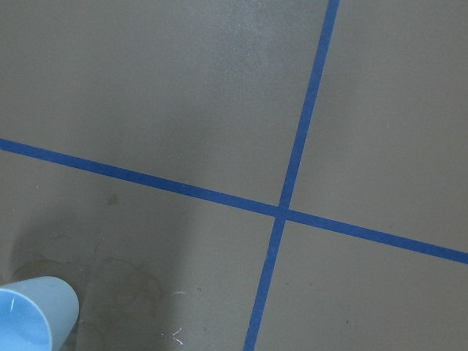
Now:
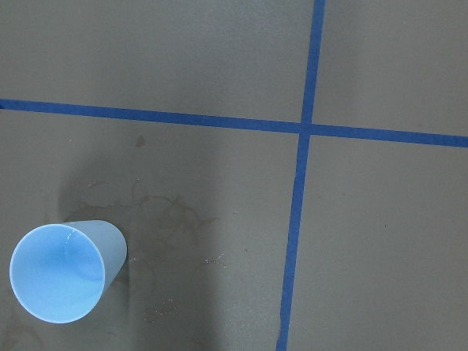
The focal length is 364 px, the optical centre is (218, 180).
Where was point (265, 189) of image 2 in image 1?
[234, 268]
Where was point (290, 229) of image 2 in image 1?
[253, 312]
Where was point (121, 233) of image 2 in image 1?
[75, 294]
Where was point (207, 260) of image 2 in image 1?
[162, 334]
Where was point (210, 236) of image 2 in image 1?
[170, 309]
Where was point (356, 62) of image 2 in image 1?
[339, 157]
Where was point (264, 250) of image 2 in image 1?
[224, 331]
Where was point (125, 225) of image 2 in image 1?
[81, 285]
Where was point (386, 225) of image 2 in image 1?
[348, 321]
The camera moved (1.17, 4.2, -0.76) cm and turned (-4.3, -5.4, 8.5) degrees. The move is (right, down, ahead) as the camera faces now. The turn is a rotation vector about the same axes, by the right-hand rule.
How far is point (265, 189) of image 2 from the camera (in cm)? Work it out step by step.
In image 1: (234, 268)
Lens distortion: small
With the camera's turn undone = (234, 268) rotated by (4.3, 5.4, -8.5) degrees = (279, 235)
Shift in y = 235 - 189 = 46 px
Pixels from centre = 235 - 180 = 55 px
Depth = (focal length · move down - pixels from centre · move ahead) / shift = (364 · 4.2 - 55 · (-0.76)) / 46 = (1528.8 - (-41.8)) / 46 = 1570.6 / 46 = 34.1 cm
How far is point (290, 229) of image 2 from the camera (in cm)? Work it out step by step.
In image 1: (253, 312)
Lens distortion: small
With the camera's turn undone = (253, 312) rotated by (4.3, 5.4, -8.5) degrees = (304, 275)
Shift in y = 275 - 229 = 46 px
Pixels from centre = 275 - 180 = 95 px
Depth = (focal length · move down - pixels from centre · move ahead) / shift = (364 · 4.2 - 95 · (-0.76)) / 46 = (1528.8 - (-72.2)) / 46 = 1601 / 46 = 34.8 cm
